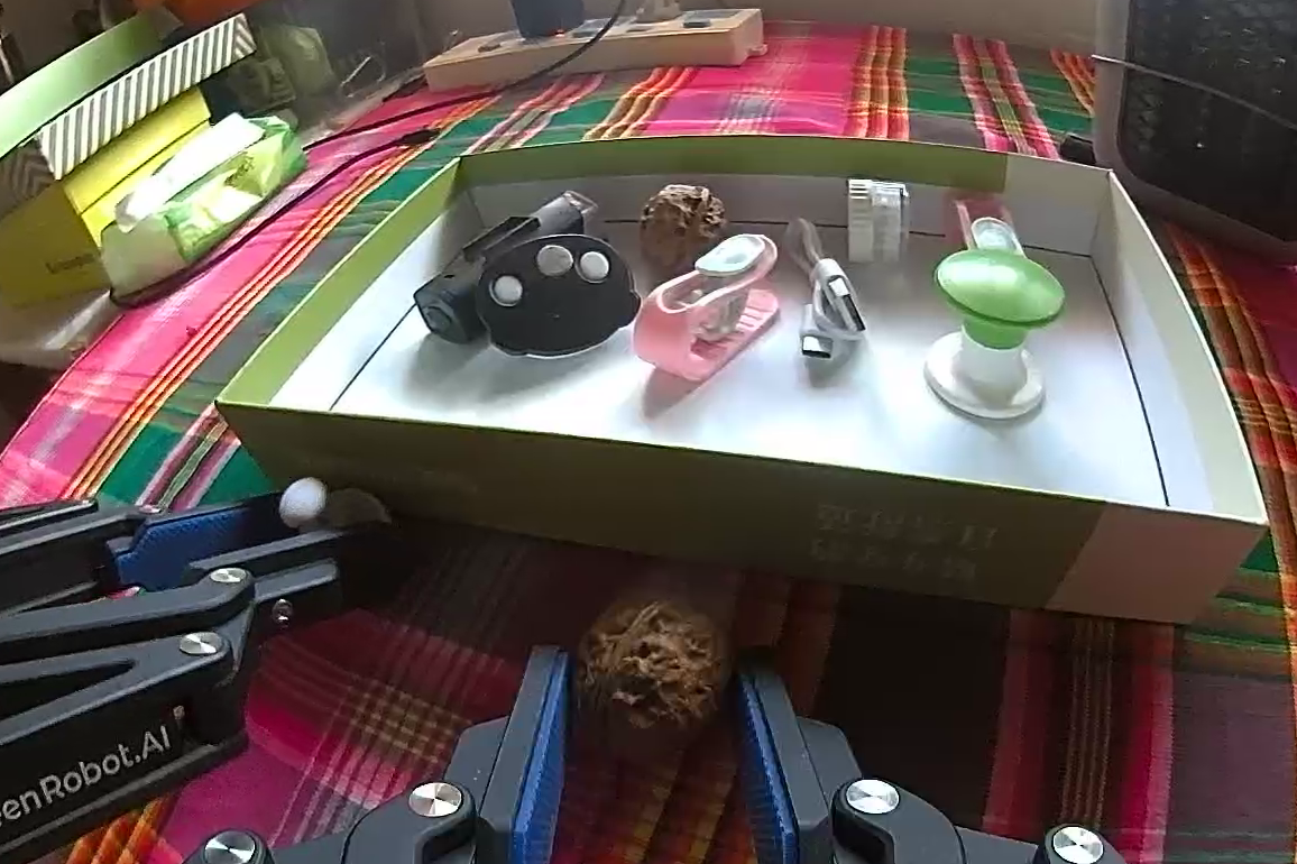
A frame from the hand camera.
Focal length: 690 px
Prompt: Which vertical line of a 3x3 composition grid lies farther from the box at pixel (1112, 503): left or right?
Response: left

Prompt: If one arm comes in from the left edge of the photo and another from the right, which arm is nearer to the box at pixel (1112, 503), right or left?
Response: right

